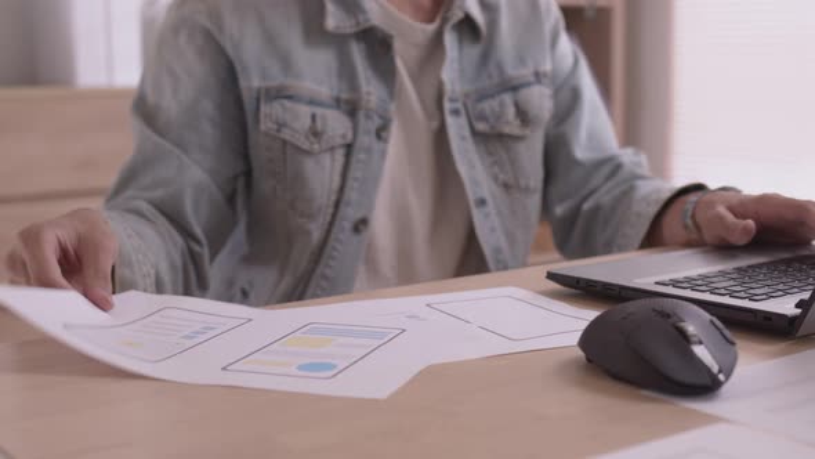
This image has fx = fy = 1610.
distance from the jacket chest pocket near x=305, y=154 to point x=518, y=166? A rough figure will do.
Around 0.3 m
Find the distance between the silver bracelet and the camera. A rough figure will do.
Around 1.6 m
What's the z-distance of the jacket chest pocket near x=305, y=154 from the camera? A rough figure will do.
Around 1.7 m
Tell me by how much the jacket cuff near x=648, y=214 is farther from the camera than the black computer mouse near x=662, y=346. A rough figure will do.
Around 0.6 m
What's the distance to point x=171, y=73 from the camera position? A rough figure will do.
Around 1.7 m
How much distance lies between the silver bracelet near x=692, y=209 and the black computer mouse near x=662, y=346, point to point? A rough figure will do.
Around 0.5 m
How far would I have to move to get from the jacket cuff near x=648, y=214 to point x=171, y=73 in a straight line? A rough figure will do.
Around 0.5 m
